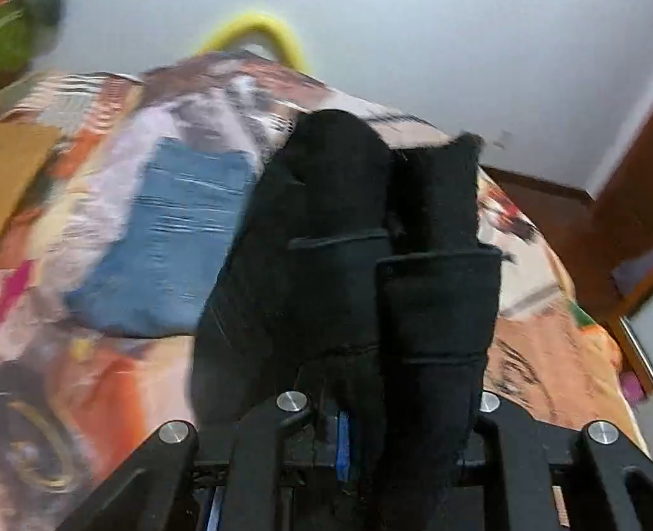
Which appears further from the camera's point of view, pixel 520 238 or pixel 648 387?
pixel 648 387

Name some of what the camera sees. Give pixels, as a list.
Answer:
- black fabric pants (362, 264)

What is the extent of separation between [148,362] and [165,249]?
0.485ft

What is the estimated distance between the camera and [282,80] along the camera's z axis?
719mm

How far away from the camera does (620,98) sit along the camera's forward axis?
157.5cm

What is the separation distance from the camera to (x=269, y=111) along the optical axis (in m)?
0.652

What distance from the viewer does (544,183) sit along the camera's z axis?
79.35 inches

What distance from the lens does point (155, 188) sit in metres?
0.495

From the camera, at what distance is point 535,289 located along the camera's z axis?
533 mm

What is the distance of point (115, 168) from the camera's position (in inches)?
21.00

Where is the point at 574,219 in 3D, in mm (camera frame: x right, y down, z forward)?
(1427, -244, 1917)

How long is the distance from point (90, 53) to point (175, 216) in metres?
1.313

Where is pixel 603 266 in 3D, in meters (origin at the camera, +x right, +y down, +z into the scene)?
(1.413, 0.036, 1.646)

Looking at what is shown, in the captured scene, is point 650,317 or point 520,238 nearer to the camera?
point 520,238

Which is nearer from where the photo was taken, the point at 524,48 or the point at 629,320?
the point at 629,320

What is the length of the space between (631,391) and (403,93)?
156.8 cm

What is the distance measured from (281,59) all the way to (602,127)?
71.36 inches

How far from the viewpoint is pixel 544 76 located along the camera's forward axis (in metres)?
1.493
